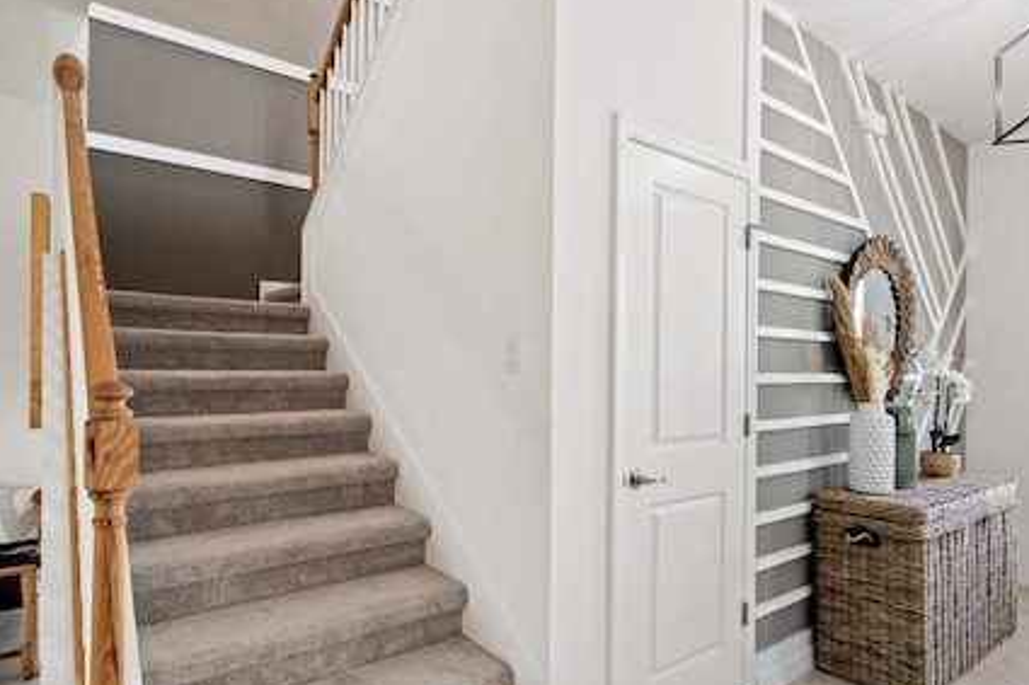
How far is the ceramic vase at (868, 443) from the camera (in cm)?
278.7
